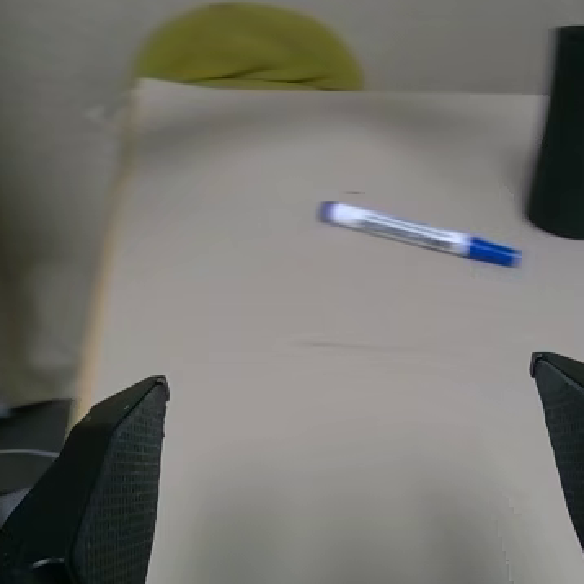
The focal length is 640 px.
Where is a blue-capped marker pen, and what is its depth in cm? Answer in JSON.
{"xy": [340, 214], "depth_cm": 38.9}
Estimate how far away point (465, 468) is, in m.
0.25
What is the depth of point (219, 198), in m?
0.41
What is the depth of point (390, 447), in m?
0.25
